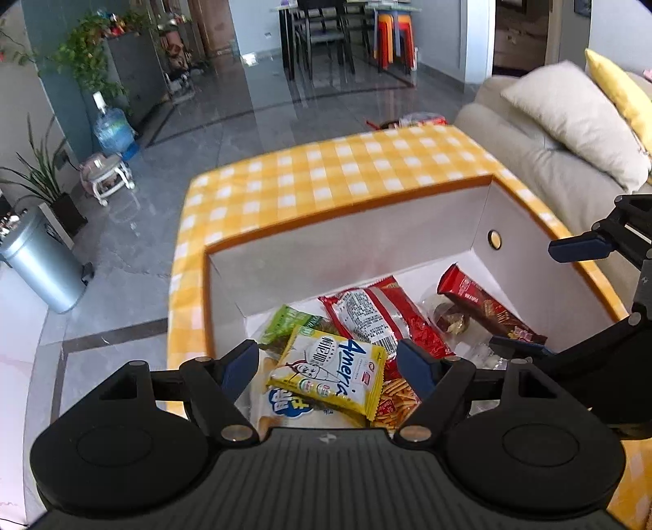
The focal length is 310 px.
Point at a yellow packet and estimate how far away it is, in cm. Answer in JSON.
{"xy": [331, 369], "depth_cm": 21.3}
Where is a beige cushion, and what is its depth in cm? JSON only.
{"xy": [558, 96], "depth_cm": 45.9}
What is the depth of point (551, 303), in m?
0.23
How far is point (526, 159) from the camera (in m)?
0.55
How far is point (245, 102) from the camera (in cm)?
203.1
